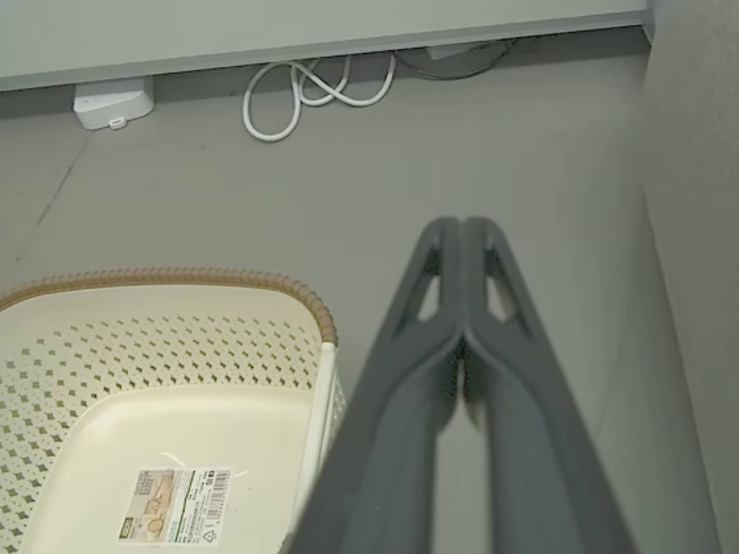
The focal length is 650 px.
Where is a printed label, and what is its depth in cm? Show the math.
Position in the image: (174, 516)
Edge pixels: (173, 546), (177, 469)
Size in pixels = sqrt((177 - 173)**2 + (546 - 469)**2) = 77 px
Actual size ~ 5.6 cm
Depth = focal length * actual size / size in pixels = 650 * 5.6 / 77 = 47.3 cm
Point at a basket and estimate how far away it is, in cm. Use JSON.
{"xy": [69, 536], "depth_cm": 49.0}
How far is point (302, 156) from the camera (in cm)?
76.4
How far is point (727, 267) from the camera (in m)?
0.323
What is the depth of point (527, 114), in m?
0.774
